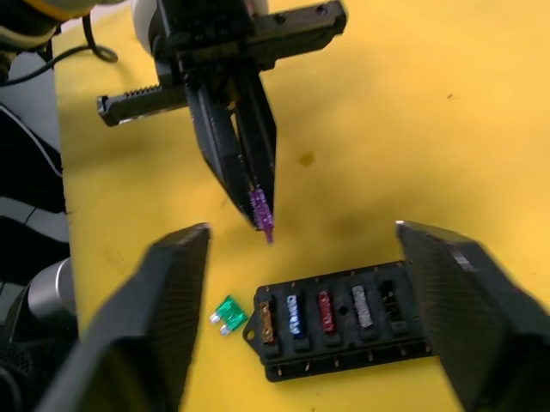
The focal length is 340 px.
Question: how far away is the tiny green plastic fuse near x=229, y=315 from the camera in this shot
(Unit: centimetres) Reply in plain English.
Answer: From the viewpoint of this photo, the tiny green plastic fuse near x=229, y=315 is 19.5 cm away.

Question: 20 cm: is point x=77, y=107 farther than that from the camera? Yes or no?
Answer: yes

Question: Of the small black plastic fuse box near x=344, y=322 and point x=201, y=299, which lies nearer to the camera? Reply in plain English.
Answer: Of the small black plastic fuse box near x=344, y=322 and point x=201, y=299, the camera is closer to point x=201, y=299.

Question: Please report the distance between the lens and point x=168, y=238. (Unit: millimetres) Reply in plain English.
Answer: The range from the camera to point x=168, y=238 is 88 mm.

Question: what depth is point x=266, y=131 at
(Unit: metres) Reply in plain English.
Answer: The distance between the lens and point x=266, y=131 is 0.144 m.

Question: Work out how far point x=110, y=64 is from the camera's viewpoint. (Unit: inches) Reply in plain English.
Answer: Seen from the camera, point x=110, y=64 lies at a depth of 13.1 in.

